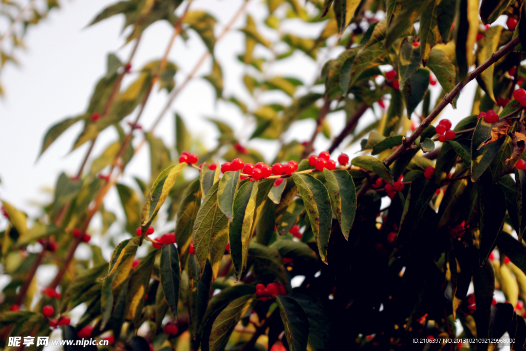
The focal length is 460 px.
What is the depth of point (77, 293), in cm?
34.9
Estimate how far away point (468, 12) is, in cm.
19.7
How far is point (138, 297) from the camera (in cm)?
30.0
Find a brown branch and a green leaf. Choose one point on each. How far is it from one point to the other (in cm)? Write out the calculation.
Brown branch: at (439, 108), depth ~ 24.2 cm
Green leaf: at (210, 228), depth ~ 24.5 cm
Gap across the image ~ 13.7 cm
Depth gap = 24.5 - 24.2 = 0.3 cm
Total distance = sqrt(gap across the image**2 + depth gap**2) = sqrt(13.7**2 + 0.3**2) = 13.7 cm
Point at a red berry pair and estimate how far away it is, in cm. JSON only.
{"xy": [269, 291], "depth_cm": 30.0}
